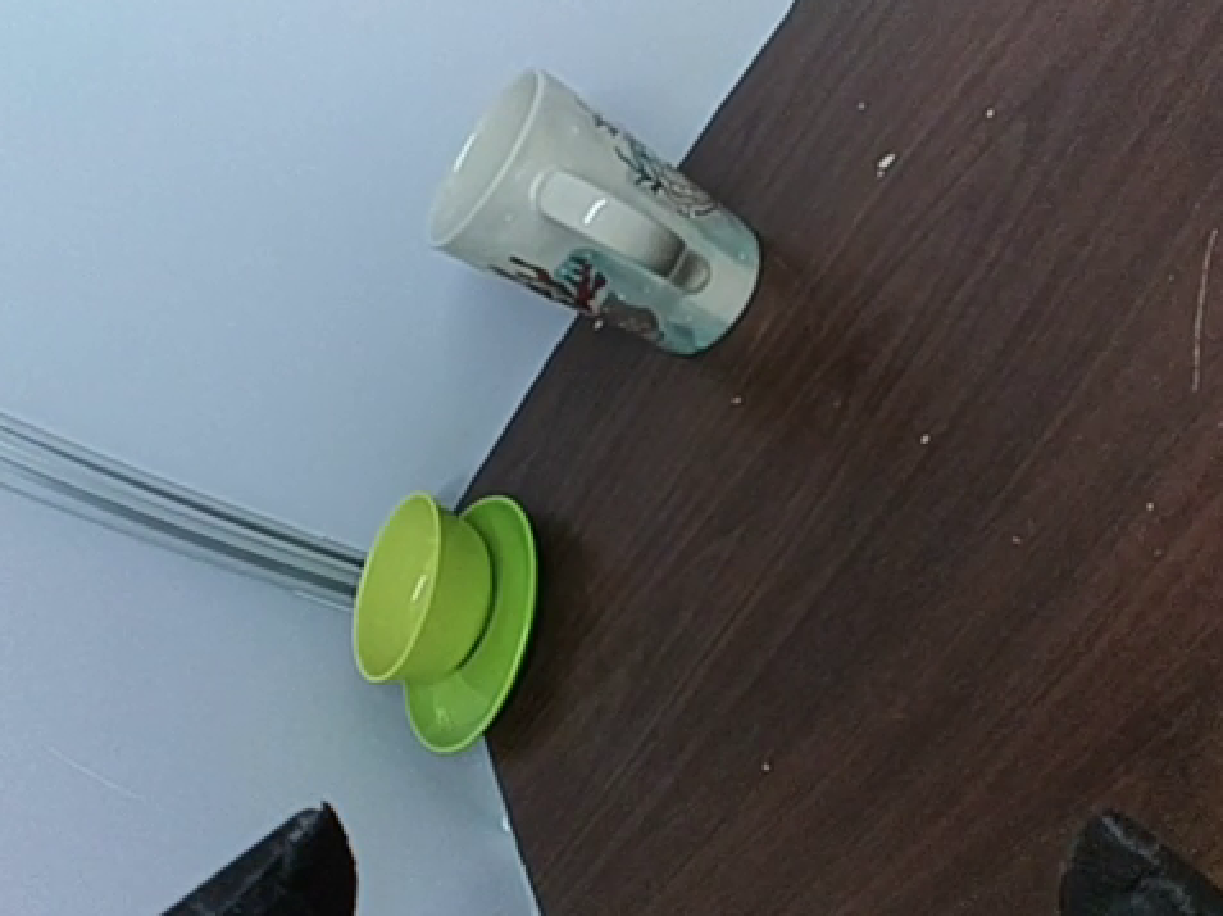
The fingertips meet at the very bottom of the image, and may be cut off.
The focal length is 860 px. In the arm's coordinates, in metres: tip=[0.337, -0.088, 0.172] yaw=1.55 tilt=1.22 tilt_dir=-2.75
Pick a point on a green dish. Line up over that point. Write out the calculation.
Green dish: at (452, 709)
Spot straight below the gripper: (1158, 875)
Offset right in the picture ≈ -0.357 m
Offset up in the picture ≈ 0.119 m
Picture right, in the arm's axes = (cos(yaw), sin(yaw)) = (cos(1.55), sin(1.55)) = (0.021, 1.000)
Picture up, in the arm's axes = (-sin(yaw), cos(yaw)) = (-1.000, 0.021)
Move = offset right * picture right + offset up * picture up = -0.357 * (0.021, 1.000) + 0.119 * (-1.000, 0.021) = (-0.126, -0.355) m
New position = tip + move = (0.337, -0.088) + (-0.126, -0.355) = (0.211, -0.443) m
Length of the move = sqrt((-0.126)^2 + (-0.355)^2) = 0.377 m
Lined up before the move (within 0.02 m)? 0.377 >= 0.02, so no
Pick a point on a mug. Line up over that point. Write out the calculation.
Mug: at (560, 203)
Spot straight below the gripper: (1158, 875)
Offset right in the picture ≈ -0.112 m
Offset up in the picture ≈ 0.237 m
Picture right, in the arm's axes = (cos(yaw), sin(yaw)) = (cos(1.55), sin(1.55)) = (0.021, 1.000)
Picture up, in the arm's axes = (-sin(yaw), cos(yaw)) = (-1.000, 0.021)
Move = offset right * picture right + offset up * picture up = -0.112 * (0.021, 1.000) + 0.237 * (-1.000, 0.021) = (-0.239, -0.107) m
New position = tip + move = (0.337, -0.088) + (-0.239, -0.107) = (0.098, -0.195) m
Length of the move = sqrt((-0.239)^2 + (-0.107)^2) = 0.262 m
Lined up before the move (within 0.02 m)? 0.262 >= 0.02, so no
